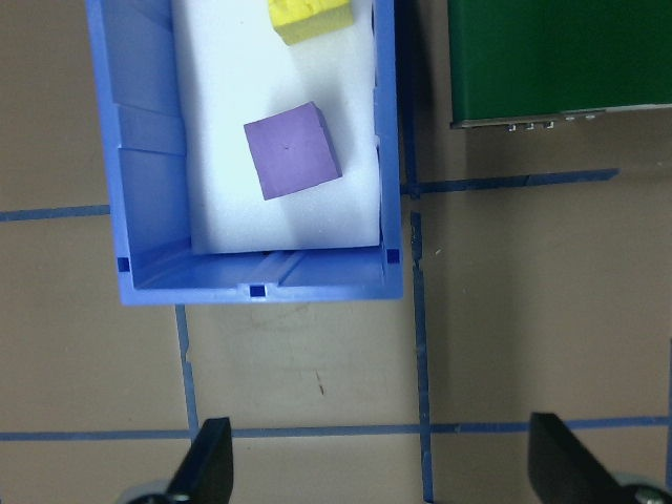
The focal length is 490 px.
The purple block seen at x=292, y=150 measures 6.1 cm across.
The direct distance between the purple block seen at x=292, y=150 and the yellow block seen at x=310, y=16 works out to 9.7 cm.
